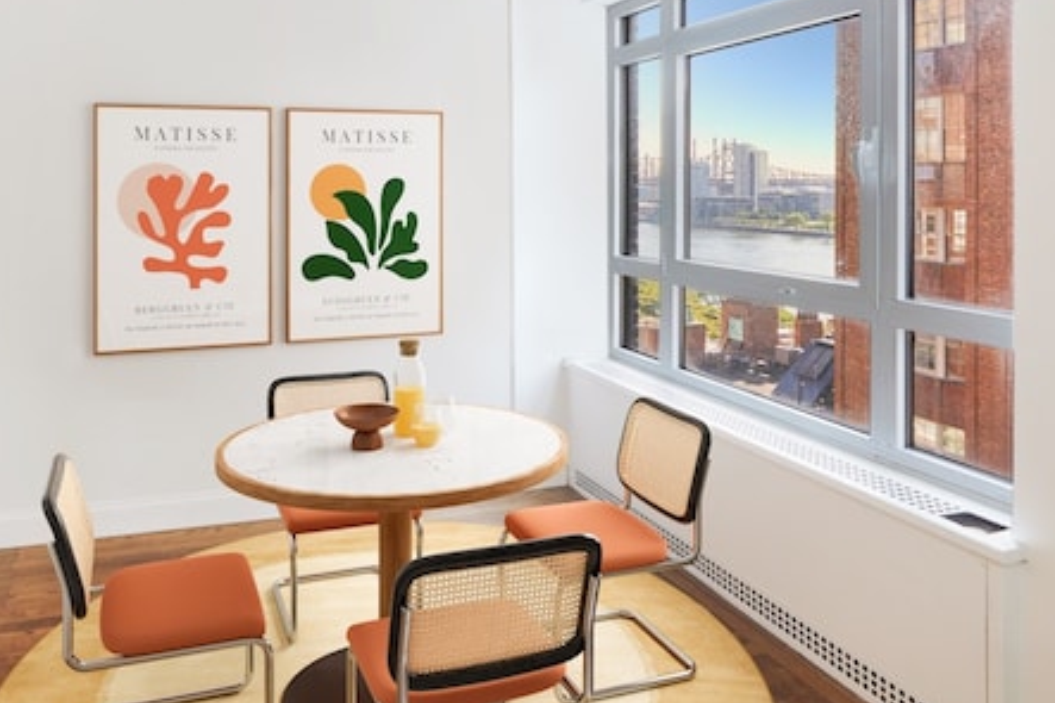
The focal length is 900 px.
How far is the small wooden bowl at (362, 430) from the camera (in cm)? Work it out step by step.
Edges: (334, 411), (397, 411)
Physical span ≈ 18.4 cm
Span in the image = 397 - 334 = 63 px
Depth = focal length × physical span / span in the image = 900 × 18.4 / 63 = 262.9 cm
